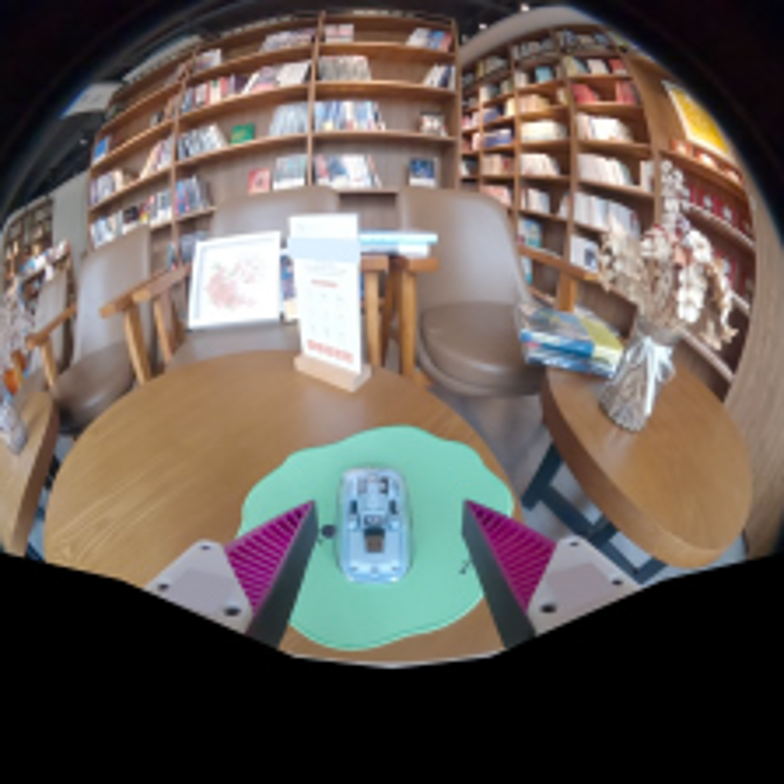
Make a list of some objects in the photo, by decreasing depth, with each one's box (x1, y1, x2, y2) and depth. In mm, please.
- stack of books: [522, 154, 560, 175]; 1962 mm
- stack of books: [315, 154, 382, 189]; 1383 mm
- brown leather chair: [168, 186, 340, 371]; 802 mm
- framed picture: [189, 231, 280, 329]; 792 mm
- brown leather chair: [399, 186, 542, 396]; 756 mm
- stack of books: [518, 304, 623, 378]; 461 mm
- glass vase: [598, 315, 679, 430]; 328 mm
- green mat: [238, 427, 514, 651]; 285 mm

